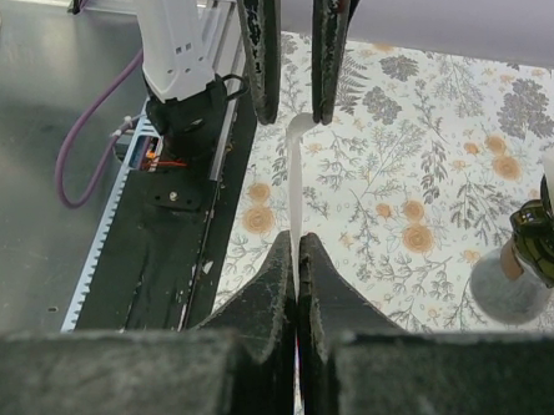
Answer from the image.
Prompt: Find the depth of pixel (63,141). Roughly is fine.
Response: ~68cm

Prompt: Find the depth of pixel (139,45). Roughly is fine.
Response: ~77cm

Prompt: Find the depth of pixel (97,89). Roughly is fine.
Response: ~72cm

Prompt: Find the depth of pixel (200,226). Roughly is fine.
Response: ~61cm

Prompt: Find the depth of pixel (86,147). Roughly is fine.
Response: ~67cm

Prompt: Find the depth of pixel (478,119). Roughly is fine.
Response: ~71cm

